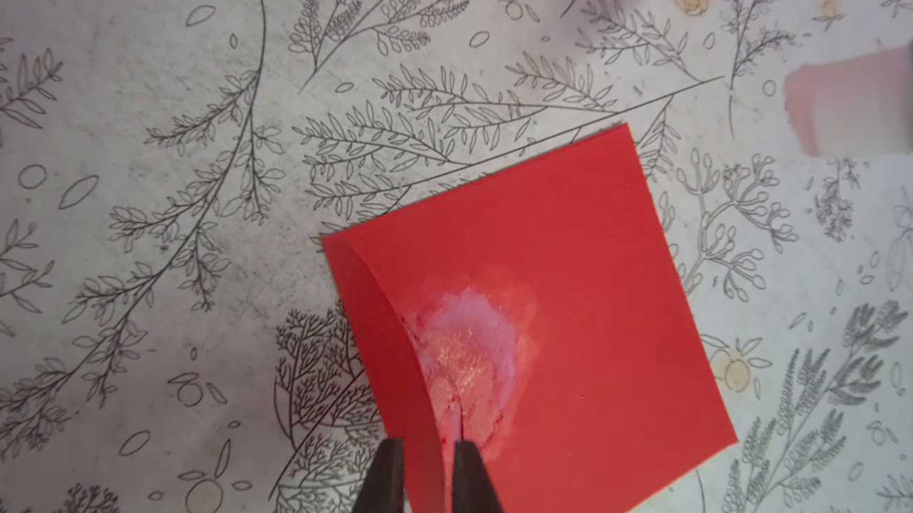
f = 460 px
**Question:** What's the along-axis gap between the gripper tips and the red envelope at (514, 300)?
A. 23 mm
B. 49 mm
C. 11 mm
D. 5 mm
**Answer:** B

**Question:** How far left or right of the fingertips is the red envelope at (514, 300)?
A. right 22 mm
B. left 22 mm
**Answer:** A

